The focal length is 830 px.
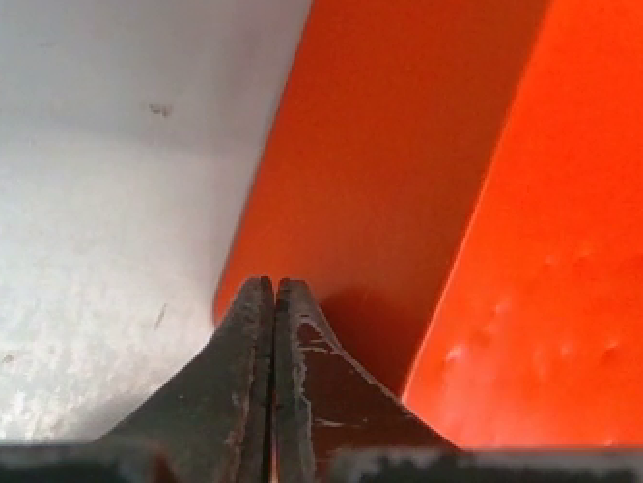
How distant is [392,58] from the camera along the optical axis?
0.480ft

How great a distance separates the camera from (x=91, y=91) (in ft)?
0.495

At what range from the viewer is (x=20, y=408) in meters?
0.170

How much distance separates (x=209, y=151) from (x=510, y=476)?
140mm

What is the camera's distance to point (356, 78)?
0.502 feet

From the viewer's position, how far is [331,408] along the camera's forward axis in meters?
0.088

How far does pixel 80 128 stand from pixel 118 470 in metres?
0.128

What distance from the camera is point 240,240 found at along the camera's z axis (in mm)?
177

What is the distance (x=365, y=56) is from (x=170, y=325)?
0.072 metres

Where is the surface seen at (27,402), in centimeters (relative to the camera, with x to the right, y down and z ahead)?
(-6.1, 3.3, 17.1)

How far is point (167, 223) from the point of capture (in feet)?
0.556

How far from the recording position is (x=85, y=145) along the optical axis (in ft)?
0.506

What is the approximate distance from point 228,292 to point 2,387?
0.162 feet

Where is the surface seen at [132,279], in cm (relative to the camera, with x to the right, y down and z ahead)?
(-3.9, 0.8, 17.1)

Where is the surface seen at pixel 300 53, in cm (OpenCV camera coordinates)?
(-0.4, -3.8, 16.7)

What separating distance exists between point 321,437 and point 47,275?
9.8cm

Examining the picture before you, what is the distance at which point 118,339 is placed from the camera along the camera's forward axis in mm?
175
